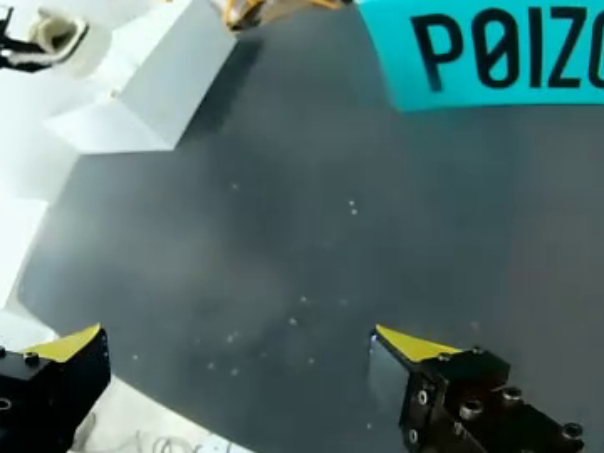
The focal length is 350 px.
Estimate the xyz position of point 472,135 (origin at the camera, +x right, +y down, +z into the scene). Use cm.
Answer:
(18.8, -9.5, 34.5)

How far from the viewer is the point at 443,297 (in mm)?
290

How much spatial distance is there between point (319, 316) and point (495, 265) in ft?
0.561

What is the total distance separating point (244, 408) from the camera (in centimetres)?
31.5

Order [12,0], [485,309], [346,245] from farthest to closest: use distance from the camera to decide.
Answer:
1. [12,0]
2. [346,245]
3. [485,309]

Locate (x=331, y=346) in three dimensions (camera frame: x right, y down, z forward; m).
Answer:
(0.029, 0.109, 0.313)

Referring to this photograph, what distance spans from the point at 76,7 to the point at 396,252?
6.464 feet

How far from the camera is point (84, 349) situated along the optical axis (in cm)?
8.4

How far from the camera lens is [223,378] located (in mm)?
339

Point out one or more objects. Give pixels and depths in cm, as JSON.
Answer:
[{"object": "shoe", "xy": [51, 36], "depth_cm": 35.5}]

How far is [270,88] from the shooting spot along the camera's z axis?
530 mm

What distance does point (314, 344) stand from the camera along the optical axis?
12.60 inches

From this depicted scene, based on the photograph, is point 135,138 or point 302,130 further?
point 135,138

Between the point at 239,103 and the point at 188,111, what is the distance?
106mm

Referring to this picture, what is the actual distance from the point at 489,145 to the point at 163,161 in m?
0.493

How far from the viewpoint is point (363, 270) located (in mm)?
335

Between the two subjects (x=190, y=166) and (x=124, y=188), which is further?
(x=124, y=188)

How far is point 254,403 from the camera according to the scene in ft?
1.029
